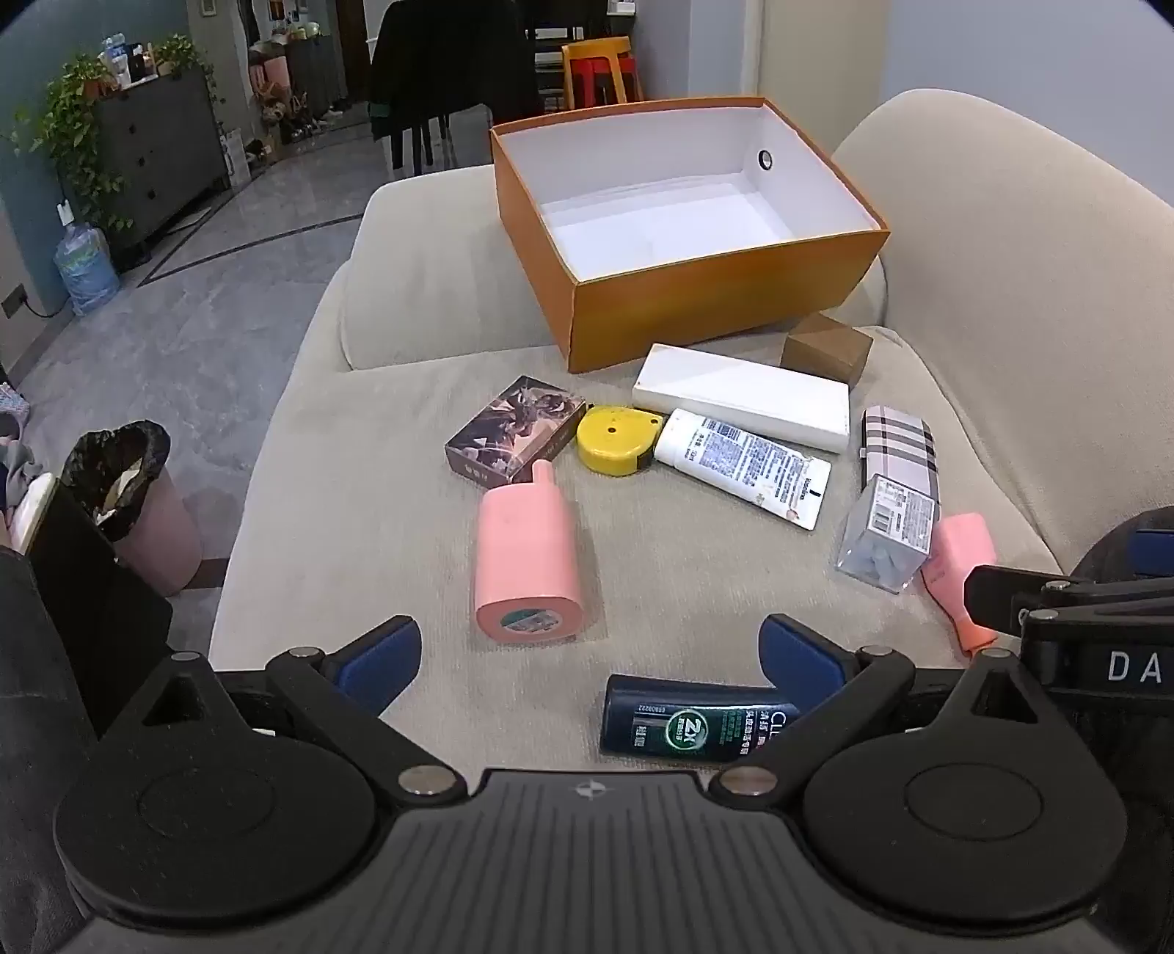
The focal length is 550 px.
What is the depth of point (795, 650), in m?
0.11
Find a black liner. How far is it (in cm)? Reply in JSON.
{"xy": [130, 496], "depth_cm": 53.2}
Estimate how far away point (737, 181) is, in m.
0.51
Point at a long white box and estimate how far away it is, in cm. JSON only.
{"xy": [742, 396], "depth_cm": 34.5}
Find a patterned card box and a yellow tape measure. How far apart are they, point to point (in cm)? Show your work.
Patterned card box: at (513, 434), depth ≈ 33.6 cm
Yellow tape measure: at (614, 438), depth ≈ 33.7 cm
Offset in the image plane ≈ 6.3 cm
Depth offset = 33.7 - 33.6 = 0.1 cm
Straight-line distance = √(offset in the image plane² + depth offset²) = √(6.3² + 0.1²) = 6.3 cm
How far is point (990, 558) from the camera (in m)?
0.25
